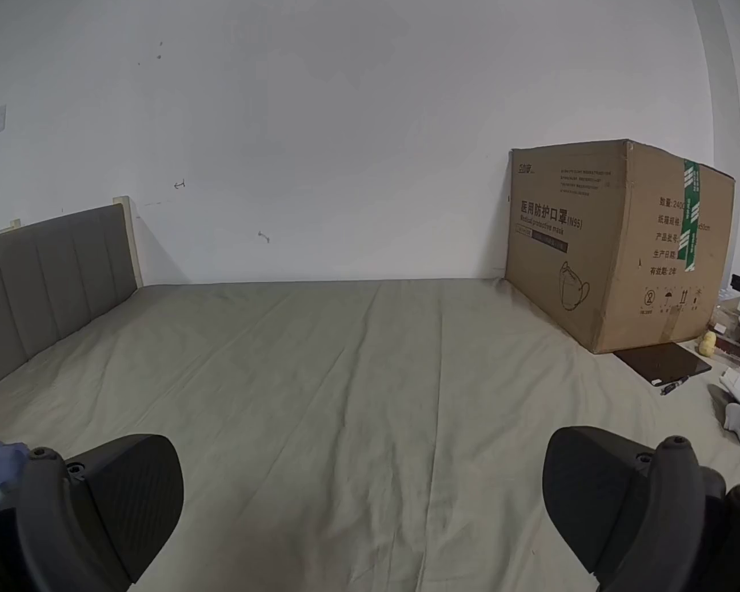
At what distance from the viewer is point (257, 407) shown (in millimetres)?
520

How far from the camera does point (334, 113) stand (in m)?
1.004

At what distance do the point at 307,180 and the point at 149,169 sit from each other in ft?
2.174

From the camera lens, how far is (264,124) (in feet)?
3.303

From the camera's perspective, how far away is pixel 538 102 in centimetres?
98.2

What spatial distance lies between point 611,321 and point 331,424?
663 millimetres

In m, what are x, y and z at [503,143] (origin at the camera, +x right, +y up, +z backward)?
(0.496, 0.557, -1.050)

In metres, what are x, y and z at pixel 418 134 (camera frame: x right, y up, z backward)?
(0.172, 0.563, -1.037)

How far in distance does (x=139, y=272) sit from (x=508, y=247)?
1.524 metres

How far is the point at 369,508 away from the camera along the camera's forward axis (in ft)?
1.131

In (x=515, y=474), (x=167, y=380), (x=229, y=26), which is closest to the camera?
(x=515, y=474)

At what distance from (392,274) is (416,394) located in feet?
2.294

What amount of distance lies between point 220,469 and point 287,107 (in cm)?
108.9

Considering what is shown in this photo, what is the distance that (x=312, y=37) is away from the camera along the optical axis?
892mm

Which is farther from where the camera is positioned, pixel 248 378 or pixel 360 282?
pixel 360 282

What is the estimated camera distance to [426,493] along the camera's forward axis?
14.33 inches

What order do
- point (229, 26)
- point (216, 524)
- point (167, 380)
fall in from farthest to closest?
point (229, 26) > point (167, 380) > point (216, 524)

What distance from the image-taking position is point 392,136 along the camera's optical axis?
1.041 meters

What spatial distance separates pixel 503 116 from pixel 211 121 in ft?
3.533

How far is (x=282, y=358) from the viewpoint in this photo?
2.219 feet

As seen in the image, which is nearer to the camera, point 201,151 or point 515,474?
point 515,474

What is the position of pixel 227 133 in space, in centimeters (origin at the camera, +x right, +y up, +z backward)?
(-51.7, 58.8, -100.9)

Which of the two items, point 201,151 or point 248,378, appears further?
point 201,151
